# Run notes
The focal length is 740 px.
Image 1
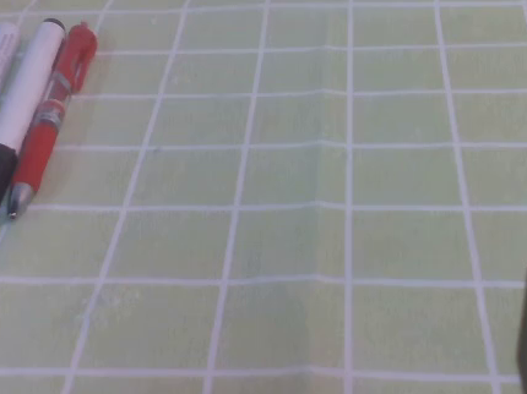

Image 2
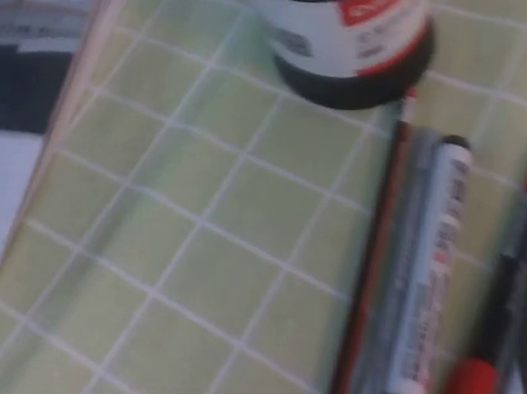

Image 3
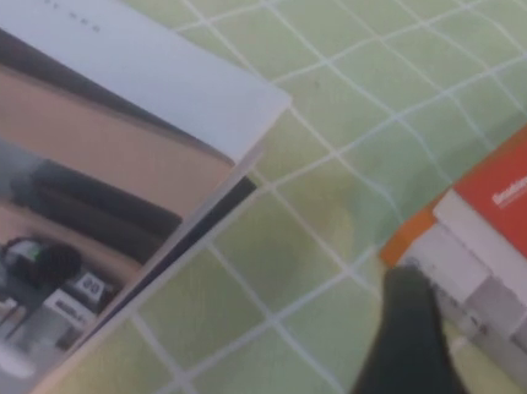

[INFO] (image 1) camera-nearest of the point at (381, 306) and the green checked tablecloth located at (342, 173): The point at (381, 306)
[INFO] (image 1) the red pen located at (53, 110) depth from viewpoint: 357 millimeters
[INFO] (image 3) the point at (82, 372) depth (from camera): 232 millimeters
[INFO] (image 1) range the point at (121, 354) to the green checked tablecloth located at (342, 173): 119 millimeters
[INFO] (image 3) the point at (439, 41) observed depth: 409 millimeters
